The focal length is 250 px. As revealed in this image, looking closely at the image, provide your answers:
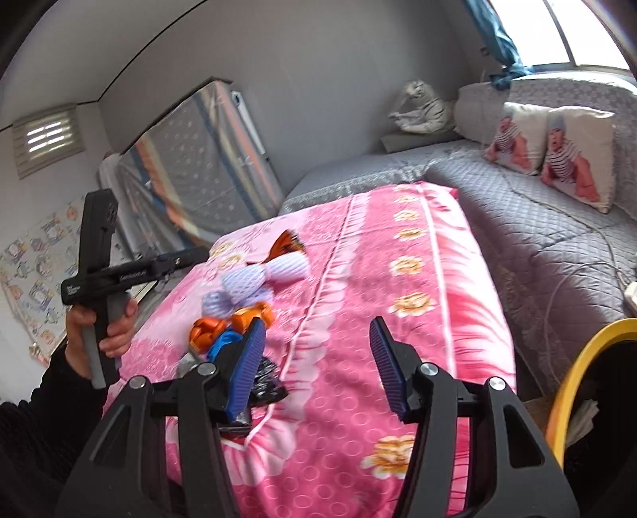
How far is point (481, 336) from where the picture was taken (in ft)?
0.67

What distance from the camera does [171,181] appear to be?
1.99 metres

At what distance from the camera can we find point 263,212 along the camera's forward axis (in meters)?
2.06

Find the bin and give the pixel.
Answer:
(569, 378)

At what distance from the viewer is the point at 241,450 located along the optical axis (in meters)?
0.17

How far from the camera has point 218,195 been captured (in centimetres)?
202.2

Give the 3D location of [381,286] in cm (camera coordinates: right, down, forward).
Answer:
(8.5, 3.7, 32.2)

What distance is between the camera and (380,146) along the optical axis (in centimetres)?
212.3

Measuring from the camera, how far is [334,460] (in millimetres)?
146

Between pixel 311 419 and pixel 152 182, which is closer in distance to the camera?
pixel 311 419

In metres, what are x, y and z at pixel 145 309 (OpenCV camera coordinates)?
(-1.933, 0.563, 2.197)

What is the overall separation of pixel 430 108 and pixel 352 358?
7.202 ft

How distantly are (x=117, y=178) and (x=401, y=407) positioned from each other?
3.25 meters

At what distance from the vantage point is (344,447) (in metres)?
0.15

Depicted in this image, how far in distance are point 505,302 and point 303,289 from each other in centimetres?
55.6

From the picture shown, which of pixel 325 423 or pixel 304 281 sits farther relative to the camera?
pixel 304 281

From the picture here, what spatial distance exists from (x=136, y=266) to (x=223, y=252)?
1.835ft

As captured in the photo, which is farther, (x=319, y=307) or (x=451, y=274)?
(x=319, y=307)
